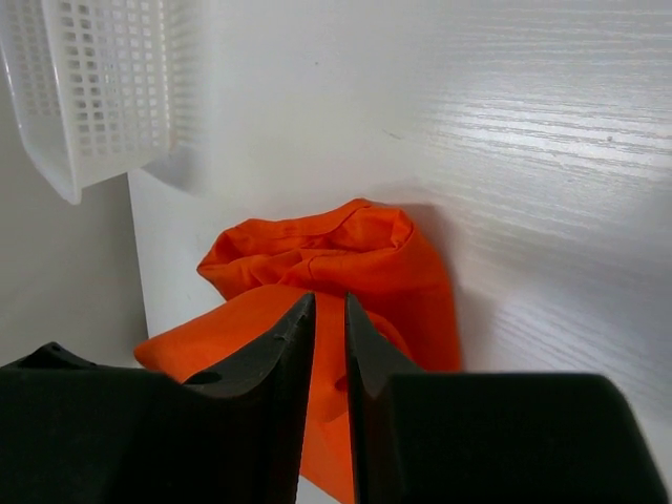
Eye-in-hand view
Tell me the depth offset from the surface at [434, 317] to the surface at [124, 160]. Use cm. 18.9 cm.
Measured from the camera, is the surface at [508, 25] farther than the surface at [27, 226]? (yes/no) No.
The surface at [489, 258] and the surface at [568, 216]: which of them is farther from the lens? The surface at [489, 258].
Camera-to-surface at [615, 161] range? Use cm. 15.6 cm.
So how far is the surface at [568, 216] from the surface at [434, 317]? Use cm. 8.2 cm.
